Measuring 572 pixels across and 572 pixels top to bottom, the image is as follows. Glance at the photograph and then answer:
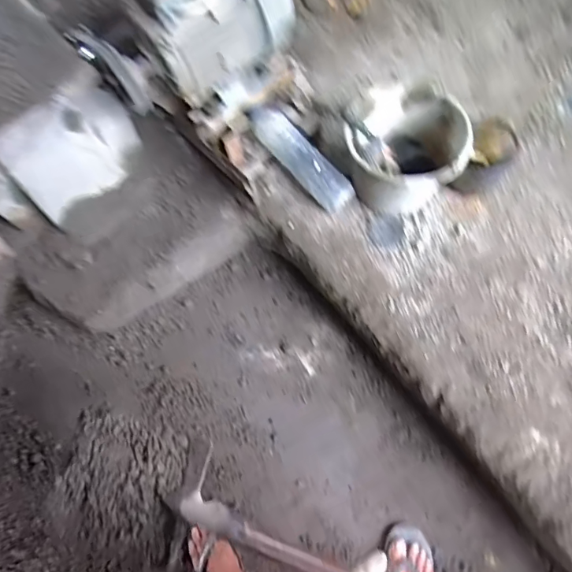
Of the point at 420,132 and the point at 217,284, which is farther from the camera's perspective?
the point at 217,284

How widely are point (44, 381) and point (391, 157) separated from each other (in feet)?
3.301

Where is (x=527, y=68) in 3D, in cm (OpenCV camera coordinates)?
(63.2, -56.8, 122.6)

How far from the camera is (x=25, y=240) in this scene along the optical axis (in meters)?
1.114

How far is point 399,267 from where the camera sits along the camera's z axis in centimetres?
105.8

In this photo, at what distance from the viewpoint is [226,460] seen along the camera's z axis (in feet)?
3.699

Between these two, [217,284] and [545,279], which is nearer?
[545,279]

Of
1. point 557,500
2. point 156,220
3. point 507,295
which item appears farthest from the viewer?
point 156,220

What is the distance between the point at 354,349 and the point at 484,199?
478 mm

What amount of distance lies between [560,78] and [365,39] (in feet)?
1.729

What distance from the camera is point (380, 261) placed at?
1.066 meters

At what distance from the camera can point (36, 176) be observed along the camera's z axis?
3.265 feet

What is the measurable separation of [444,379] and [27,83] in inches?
39.93

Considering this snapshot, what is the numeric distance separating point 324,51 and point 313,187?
0.470 meters

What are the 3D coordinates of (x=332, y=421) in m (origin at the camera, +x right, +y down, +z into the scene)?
(0.109, 0.323, 1.112)

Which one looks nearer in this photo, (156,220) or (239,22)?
(239,22)

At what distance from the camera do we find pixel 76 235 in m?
1.138

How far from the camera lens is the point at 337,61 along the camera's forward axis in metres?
1.307

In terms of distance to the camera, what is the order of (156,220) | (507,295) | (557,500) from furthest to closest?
(156,220) → (507,295) → (557,500)

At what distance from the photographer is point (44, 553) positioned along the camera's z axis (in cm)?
102.0

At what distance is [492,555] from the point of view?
1.018 m

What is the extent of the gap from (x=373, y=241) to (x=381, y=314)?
7.06 inches

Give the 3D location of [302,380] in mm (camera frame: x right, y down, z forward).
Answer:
(42, 233, 1161)
